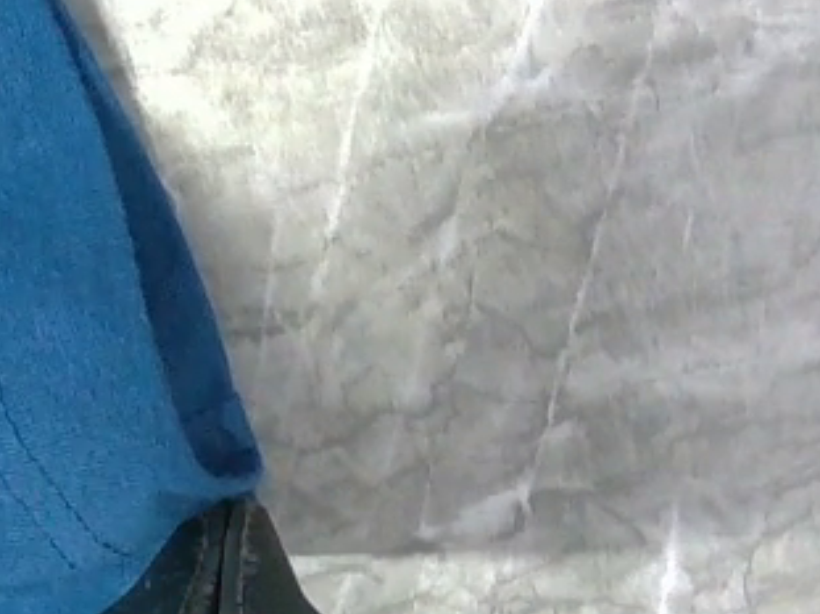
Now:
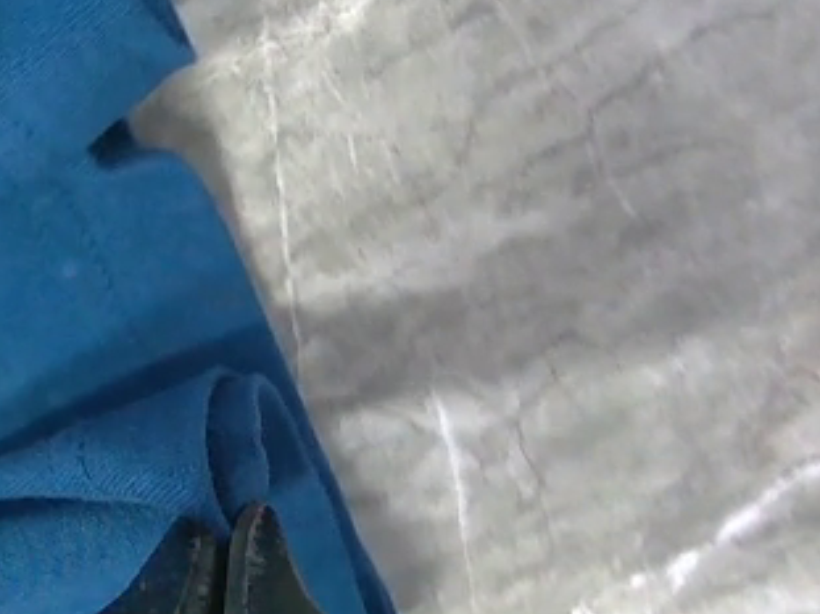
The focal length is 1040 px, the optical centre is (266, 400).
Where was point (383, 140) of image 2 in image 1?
[727, 223]
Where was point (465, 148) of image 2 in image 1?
[811, 251]
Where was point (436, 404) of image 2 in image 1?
[672, 517]
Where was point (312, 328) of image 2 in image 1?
[570, 409]
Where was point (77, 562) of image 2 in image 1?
out of view
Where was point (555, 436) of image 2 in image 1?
[784, 573]
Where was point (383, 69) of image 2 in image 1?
[758, 145]
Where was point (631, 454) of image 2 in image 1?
out of view
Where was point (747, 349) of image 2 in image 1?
out of view
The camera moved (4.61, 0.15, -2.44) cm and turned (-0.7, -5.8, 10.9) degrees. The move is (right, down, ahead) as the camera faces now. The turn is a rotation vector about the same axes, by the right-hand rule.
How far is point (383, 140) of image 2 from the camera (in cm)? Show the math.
In image 1: (727, 223)
Lens distortion: small
With the camera's turn undone = (727, 223) rotated by (0.7, 5.8, -10.9) degrees = (814, 102)
Parallax in x = 814 − 383 = 431 px
Pixels from centre = 814 − 266 = 548 px
Depth = (focal length × move right − pixels from centre × move ahead) ÷ parallax = (1040 × 4.61 − 548 × (-2.44)) ÷ 431 = (4794.4 − (-1337.12)) ÷ 431 = 6131.52 ÷ 431 = 14.2 cm
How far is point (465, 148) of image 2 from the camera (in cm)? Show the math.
In image 1: (811, 251)
Lens distortion: small
With the camera's turn undone = (811, 251) rotated by (0.7, 5.8, -10.9) degrees = (911, 112)
Parallax in x = 911 − 465 = 446 px
Pixels from centre = 911 − 266 = 645 px
Depth = (focal length × move right − pixels from centre × move ahead) ÷ parallax = (1040 × 4.61 − 645 × (-2.44)) ÷ 446 = (4794.4 − (-1573.8)) ÷ 446 = 6368.2 ÷ 446 = 14.3 cm
